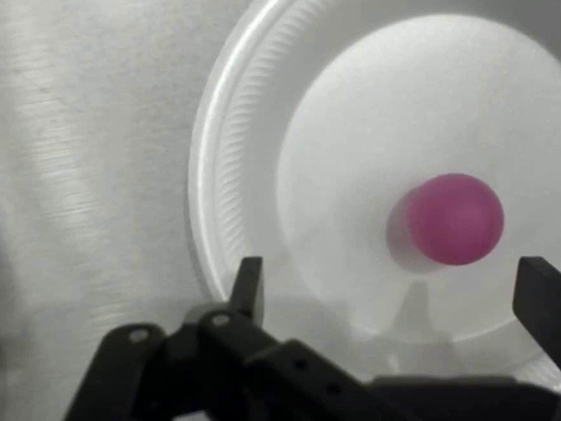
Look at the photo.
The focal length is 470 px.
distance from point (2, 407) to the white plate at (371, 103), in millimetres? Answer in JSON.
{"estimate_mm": 224}

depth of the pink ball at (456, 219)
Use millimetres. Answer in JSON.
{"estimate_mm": 178}

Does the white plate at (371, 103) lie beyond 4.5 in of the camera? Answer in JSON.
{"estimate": true}

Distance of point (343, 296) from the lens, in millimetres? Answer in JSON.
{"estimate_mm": 219}

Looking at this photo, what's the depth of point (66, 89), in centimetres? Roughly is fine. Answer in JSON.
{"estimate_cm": 20}

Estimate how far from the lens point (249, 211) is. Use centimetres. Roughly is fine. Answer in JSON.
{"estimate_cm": 20}

